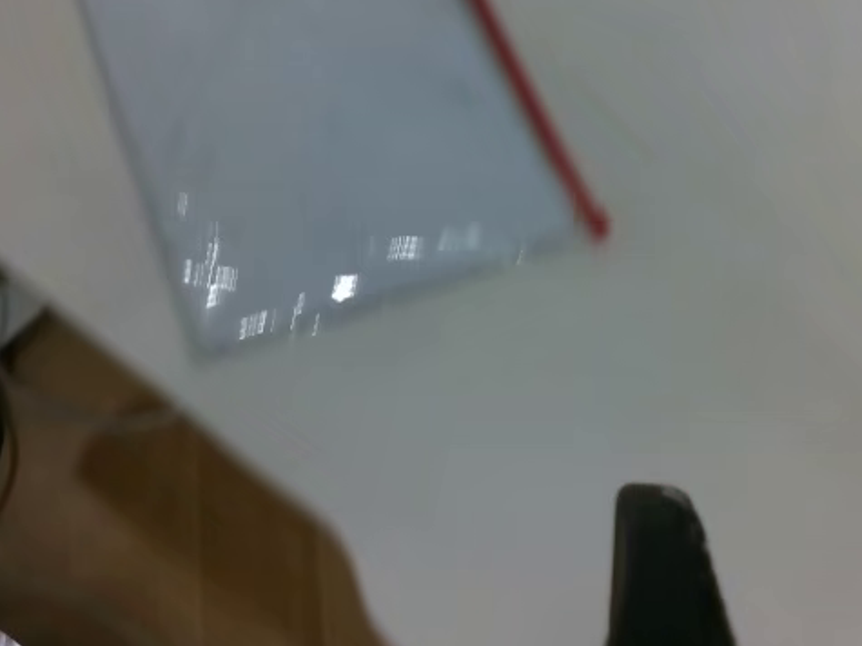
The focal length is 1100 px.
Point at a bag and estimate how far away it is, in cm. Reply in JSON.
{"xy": [313, 88], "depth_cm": 65.8}
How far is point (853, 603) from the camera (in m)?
0.529
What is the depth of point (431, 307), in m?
0.594
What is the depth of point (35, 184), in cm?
62.2
